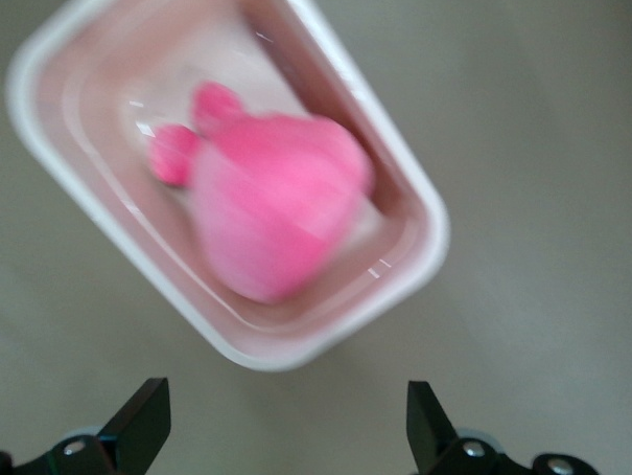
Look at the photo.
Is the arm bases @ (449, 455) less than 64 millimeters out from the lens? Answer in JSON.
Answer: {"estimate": false}
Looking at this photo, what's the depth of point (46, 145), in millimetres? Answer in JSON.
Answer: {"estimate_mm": 317}
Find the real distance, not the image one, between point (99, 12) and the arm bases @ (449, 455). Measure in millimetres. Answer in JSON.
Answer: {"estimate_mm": 385}
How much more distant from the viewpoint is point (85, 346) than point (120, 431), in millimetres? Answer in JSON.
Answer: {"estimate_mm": 394}
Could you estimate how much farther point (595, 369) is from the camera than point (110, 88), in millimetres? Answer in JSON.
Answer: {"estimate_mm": 138}
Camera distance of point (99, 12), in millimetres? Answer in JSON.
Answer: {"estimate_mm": 324}
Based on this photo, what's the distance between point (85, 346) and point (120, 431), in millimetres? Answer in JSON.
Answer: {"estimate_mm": 466}
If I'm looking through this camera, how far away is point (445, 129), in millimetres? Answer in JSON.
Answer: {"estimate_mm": 455}
